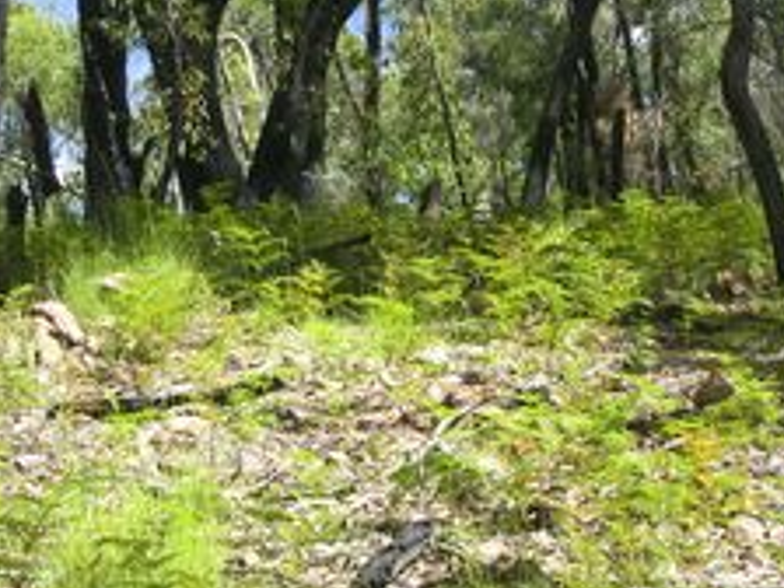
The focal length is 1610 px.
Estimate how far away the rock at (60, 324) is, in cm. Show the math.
Edge pixels: (40, 300), (85, 350)
Actual size ~ 34.7 cm
Size in pixels = sqrt((85 - 40)**2 + (350 - 300)**2) = 67 px
Depth = focal length * actual size / size in pixels = 1610 * 34.7 / 67 = 833.8 cm
